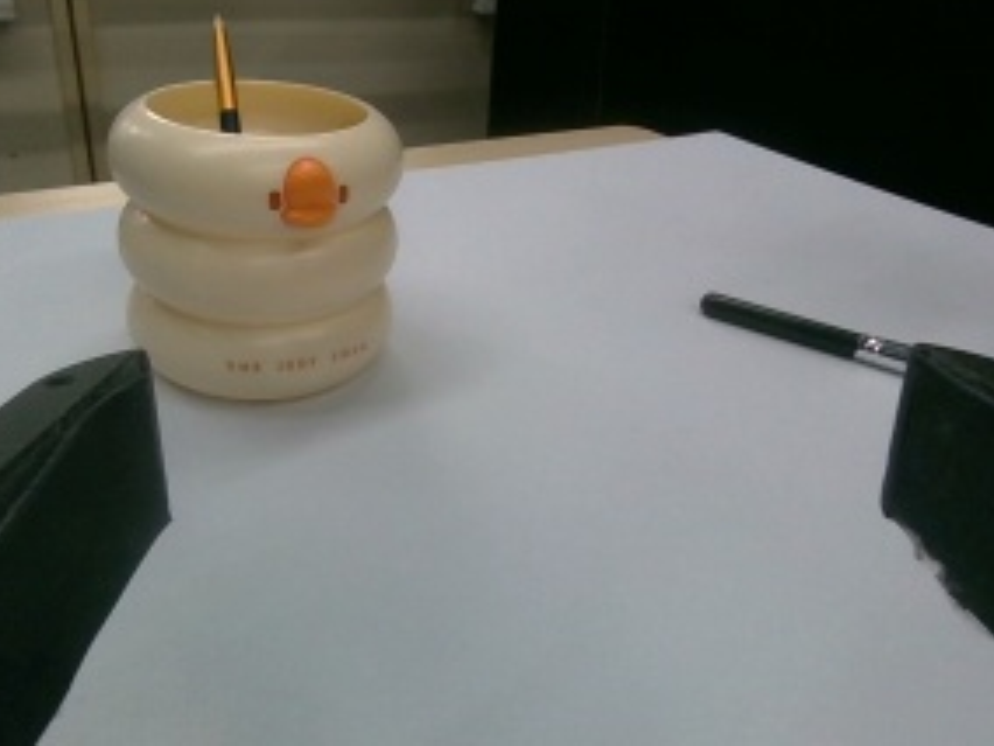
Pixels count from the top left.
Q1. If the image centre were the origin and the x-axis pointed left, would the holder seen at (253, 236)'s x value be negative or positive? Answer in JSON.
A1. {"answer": "positive"}

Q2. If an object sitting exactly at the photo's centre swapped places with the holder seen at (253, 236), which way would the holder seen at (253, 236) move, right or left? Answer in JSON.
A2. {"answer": "right"}

